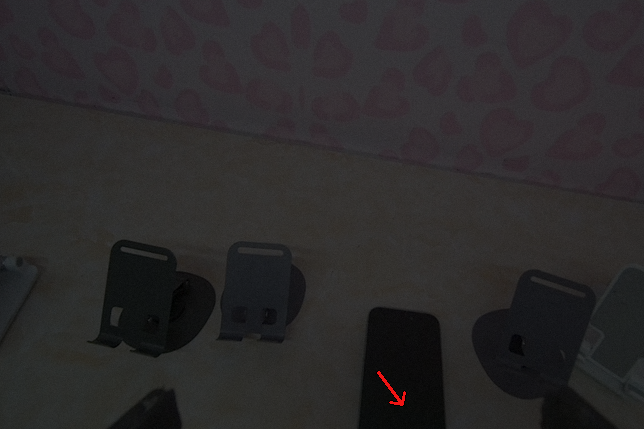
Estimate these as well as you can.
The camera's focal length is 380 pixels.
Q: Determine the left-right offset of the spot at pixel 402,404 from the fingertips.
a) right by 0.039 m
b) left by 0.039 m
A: a) right by 0.039 m
